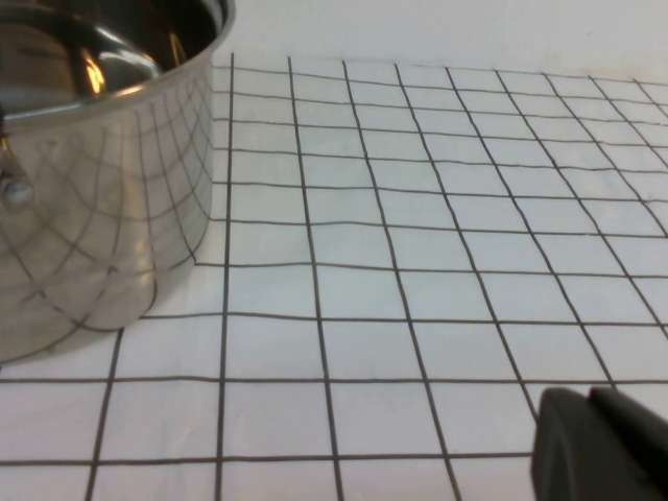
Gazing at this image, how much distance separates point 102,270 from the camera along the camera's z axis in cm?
26.4

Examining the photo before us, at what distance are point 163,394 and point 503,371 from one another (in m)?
0.160

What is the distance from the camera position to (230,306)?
12.34 inches

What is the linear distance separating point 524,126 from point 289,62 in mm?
191

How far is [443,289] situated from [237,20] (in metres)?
0.282

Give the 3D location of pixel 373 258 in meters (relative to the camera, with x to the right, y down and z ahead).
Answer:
(0.023, -0.003, 0.355)

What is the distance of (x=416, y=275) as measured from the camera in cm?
35.0

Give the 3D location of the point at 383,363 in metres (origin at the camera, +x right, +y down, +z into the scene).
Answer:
(0.024, 0.048, 0.301)

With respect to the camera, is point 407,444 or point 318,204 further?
point 318,204

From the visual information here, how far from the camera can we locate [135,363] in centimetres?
28.1

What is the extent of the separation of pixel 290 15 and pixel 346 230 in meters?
0.216

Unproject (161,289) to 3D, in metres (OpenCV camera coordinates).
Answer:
(-0.082, 0.012, 0.306)

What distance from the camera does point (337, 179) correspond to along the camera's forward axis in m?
0.404

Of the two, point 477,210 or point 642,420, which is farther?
point 477,210

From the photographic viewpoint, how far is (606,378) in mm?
317

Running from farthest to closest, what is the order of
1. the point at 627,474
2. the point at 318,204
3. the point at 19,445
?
the point at 318,204 → the point at 19,445 → the point at 627,474

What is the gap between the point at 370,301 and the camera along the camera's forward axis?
330 mm

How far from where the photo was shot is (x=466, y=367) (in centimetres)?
30.7

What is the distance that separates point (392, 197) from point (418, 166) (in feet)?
0.143

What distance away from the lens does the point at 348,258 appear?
1.154 feet

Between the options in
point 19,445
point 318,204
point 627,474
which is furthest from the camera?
point 318,204

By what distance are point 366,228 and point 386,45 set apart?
0.217 metres

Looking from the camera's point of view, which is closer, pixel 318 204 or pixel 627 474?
pixel 627 474
